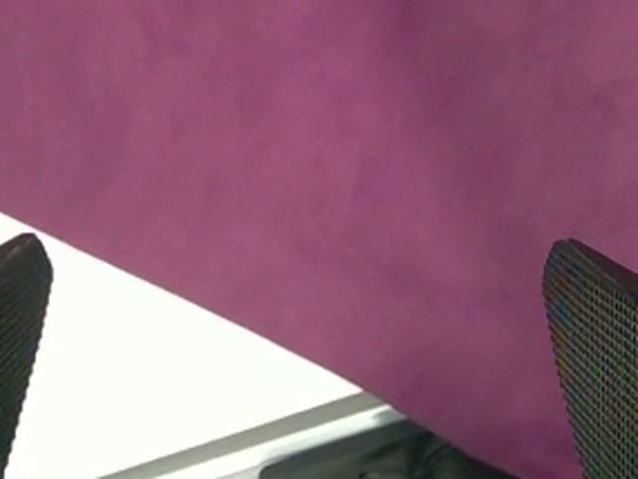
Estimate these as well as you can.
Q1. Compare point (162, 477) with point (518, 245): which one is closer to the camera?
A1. point (518, 245)

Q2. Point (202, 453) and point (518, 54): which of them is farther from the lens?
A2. point (202, 453)

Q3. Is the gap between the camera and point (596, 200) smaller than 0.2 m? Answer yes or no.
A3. No

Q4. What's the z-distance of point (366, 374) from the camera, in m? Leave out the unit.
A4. 0.38

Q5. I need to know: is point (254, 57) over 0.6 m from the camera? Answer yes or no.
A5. No

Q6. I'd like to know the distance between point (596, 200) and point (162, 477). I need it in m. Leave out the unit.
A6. 0.24

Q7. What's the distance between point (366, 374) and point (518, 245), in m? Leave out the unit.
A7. 0.09

